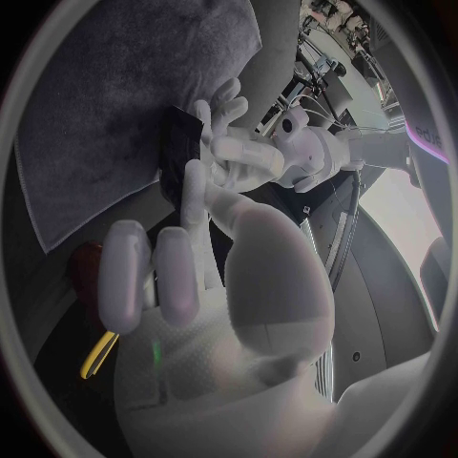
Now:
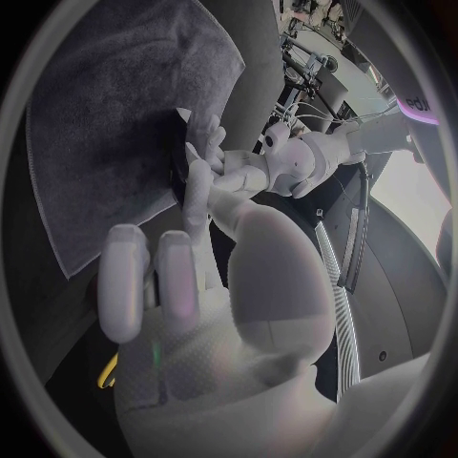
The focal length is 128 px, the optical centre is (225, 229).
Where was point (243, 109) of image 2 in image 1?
[250, 90]
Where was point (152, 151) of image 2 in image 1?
[152, 111]
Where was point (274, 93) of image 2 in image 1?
[282, 82]
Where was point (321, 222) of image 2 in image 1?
[306, 220]
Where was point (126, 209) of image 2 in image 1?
[115, 174]
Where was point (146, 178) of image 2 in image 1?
[141, 142]
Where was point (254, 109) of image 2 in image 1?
[260, 93]
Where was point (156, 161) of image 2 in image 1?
[154, 124]
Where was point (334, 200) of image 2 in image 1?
[322, 201]
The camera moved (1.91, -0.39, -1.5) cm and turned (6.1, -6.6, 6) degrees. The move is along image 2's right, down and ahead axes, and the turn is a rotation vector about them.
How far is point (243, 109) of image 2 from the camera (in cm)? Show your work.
In image 1: (250, 90)
Lens distortion: too large to triangulate
Depth by eye: about 31.1 cm
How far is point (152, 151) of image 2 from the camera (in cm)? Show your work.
In image 1: (152, 111)
Lens distortion: too large to triangulate
Depth by eye: about 15.8 cm
